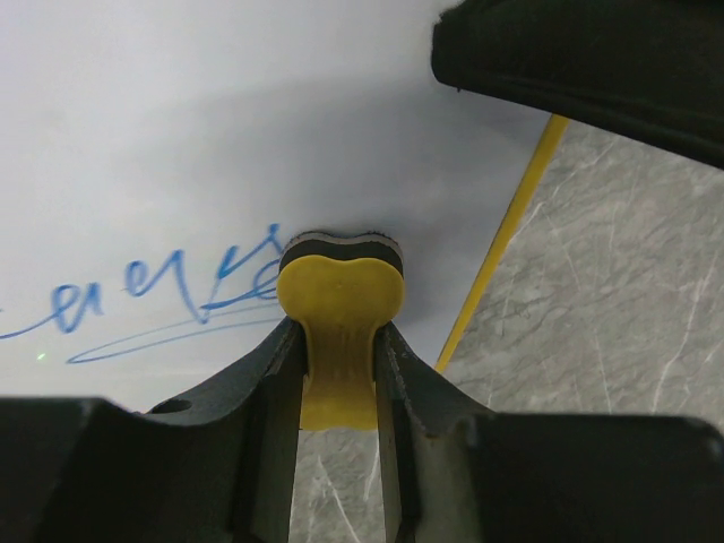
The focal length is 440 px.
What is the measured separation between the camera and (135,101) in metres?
0.115

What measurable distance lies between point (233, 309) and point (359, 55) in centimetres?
9.9

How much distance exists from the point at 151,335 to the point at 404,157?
0.116 meters

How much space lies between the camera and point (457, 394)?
0.086 m

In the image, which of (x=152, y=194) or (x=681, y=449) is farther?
(x=152, y=194)

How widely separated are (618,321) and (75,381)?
32.6cm

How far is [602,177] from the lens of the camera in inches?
11.11

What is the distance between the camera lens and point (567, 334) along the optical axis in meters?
0.302

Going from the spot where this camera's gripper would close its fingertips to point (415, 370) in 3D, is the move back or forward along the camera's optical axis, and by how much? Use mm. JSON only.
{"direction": "back", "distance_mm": 52}

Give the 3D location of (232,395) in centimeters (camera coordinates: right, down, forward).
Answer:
(-2.4, 2.2, 8.1)

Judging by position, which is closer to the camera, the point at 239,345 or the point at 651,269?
the point at 239,345

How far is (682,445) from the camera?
3.3 cm

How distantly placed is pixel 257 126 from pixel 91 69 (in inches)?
1.64

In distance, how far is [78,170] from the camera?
0.124 m

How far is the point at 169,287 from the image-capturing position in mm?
156

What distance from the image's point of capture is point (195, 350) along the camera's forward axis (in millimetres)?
177

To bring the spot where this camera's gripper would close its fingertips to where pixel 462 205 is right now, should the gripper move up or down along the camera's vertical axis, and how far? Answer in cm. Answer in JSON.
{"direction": "up", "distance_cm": 4.1}

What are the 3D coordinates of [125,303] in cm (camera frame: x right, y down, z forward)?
(-8.4, 1.1, 15.8)

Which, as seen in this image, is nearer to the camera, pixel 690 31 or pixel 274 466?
pixel 690 31

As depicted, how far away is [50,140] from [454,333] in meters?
0.160

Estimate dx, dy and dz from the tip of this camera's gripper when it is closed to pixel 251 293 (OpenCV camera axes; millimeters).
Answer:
(-34, -11, 13)

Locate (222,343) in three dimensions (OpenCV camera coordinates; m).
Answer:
(-0.055, 0.028, 0.176)

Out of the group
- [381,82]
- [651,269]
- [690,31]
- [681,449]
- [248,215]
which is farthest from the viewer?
[651,269]

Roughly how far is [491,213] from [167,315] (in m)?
0.123

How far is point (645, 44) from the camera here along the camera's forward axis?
78mm

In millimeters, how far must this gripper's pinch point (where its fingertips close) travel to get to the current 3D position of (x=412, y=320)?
45

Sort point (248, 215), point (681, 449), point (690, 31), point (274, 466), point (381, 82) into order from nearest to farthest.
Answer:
point (681, 449) < point (690, 31) < point (274, 466) < point (381, 82) < point (248, 215)
